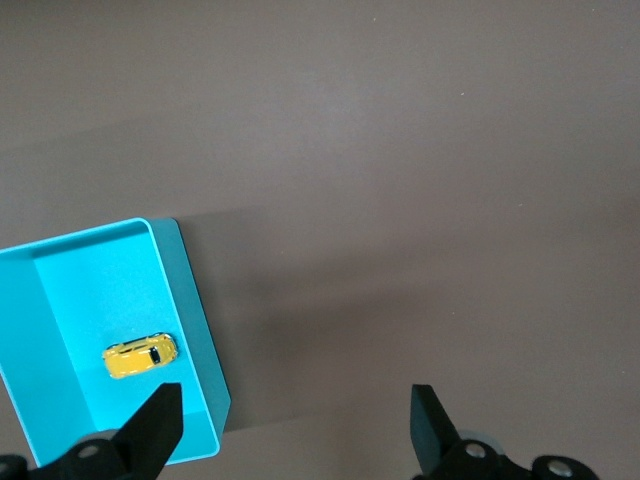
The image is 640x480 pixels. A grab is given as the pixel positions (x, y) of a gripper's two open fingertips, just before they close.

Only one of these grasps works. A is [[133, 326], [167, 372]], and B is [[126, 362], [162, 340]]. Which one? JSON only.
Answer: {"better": "A", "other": "too_narrow"}

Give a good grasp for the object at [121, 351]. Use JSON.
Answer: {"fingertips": [[136, 331], [151, 371]]}

